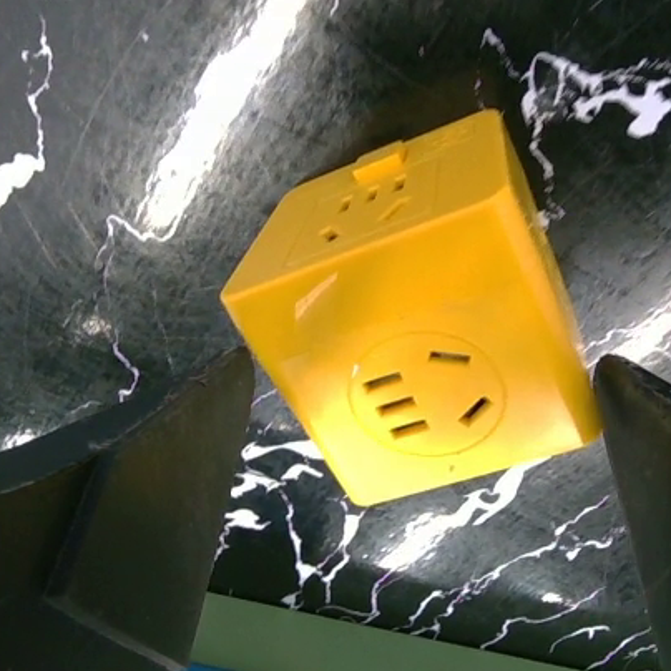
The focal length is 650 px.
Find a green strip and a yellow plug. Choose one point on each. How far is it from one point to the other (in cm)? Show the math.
Green strip: pixel (251, 638), depth ≈ 24.4 cm
Yellow plug: pixel (394, 298), depth ≈ 11.6 cm
Offset across the image ≈ 14.5 cm
Depth offset = 24.4 - 11.6 = 12.8 cm
Total distance = √(offset across the image² + depth offset²) = √(14.5² + 12.8²) = 19.3 cm
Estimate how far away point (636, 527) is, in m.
0.123
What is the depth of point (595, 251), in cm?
17.6
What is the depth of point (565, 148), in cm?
16.3
